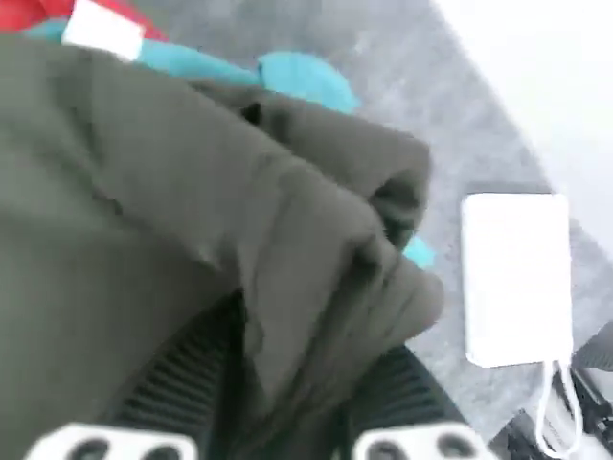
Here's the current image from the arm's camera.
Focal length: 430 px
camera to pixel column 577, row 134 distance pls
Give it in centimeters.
29.1 cm

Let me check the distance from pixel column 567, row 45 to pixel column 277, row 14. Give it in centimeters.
17.6 cm

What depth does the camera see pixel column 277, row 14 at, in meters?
0.260 m

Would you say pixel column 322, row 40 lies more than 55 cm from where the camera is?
no

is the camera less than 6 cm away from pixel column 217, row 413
no

